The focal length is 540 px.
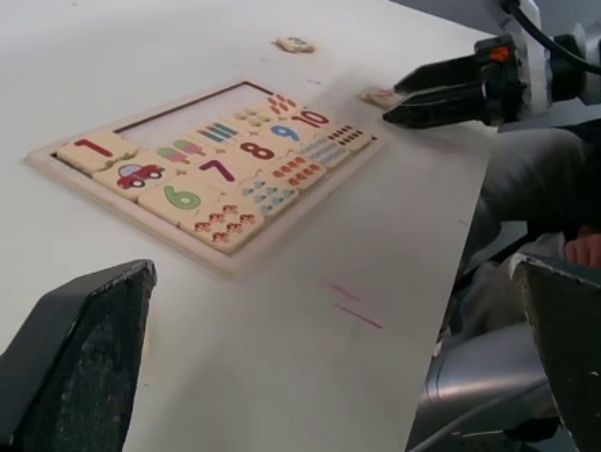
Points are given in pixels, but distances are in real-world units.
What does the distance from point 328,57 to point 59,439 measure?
1.632ft

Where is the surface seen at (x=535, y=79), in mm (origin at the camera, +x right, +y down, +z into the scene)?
(169, -105, 386)

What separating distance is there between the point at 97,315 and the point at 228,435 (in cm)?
10.9

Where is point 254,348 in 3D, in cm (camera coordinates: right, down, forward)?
(-1.7, 4.5, 20.0)

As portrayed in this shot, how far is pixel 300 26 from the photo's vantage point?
583 mm

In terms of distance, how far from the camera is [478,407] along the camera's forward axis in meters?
0.466

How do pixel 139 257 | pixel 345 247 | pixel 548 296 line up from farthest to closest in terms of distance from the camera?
1. pixel 345 247
2. pixel 139 257
3. pixel 548 296

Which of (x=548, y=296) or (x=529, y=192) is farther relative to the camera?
(x=529, y=192)

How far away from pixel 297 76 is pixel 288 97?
0.063 metres

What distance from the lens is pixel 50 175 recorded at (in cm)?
25.6

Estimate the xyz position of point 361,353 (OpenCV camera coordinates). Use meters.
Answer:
(0.024, 0.050, 0.211)

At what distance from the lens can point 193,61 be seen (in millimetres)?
426

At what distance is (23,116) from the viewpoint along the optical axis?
0.297 m

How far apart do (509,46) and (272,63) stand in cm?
19.4

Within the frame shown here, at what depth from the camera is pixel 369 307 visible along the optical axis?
0.770ft

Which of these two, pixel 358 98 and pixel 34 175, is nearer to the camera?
pixel 34 175

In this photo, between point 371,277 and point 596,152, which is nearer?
point 371,277

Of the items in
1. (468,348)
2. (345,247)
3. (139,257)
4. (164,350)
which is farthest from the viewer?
(468,348)

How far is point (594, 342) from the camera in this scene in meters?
0.080

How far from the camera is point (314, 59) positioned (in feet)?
1.656

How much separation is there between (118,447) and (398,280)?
0.622 feet

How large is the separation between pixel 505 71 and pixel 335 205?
19.0 cm

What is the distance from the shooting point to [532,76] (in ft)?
1.265
